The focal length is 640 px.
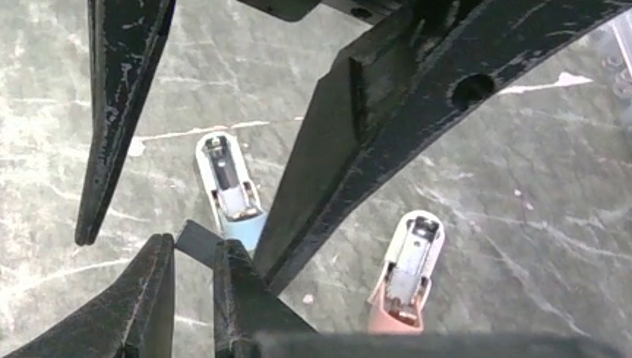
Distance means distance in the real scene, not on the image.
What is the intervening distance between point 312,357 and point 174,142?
37.9 centimetres

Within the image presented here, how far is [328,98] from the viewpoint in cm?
17.5

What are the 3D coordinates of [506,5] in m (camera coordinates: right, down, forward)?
(0.032, -0.030, 0.115)

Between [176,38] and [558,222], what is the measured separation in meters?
0.271

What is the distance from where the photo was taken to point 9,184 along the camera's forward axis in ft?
1.243

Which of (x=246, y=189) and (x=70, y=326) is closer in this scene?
(x=70, y=326)

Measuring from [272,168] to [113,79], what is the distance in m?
0.275

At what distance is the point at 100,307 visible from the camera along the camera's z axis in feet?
0.319

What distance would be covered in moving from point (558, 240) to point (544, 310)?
0.044 m

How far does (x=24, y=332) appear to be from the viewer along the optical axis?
1.139 feet

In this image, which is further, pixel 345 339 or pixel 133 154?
pixel 133 154

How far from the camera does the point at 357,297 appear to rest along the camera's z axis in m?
0.376

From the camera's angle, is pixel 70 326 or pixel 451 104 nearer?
pixel 70 326

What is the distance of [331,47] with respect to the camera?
0.438 m

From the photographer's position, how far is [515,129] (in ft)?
1.400

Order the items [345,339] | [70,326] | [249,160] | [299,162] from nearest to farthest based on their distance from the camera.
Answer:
[345,339] < [70,326] < [299,162] < [249,160]

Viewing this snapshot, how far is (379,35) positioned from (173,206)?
25.3cm

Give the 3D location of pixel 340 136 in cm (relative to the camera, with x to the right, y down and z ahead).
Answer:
(0.5, -1.0, 15.4)

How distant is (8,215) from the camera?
37.2cm

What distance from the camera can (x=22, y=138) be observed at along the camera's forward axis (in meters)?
0.392

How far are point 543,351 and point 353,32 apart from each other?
16.62 inches

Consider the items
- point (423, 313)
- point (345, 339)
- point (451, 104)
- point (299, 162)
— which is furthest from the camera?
point (423, 313)

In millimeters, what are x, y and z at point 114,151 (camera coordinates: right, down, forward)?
(-45, -6, 136)
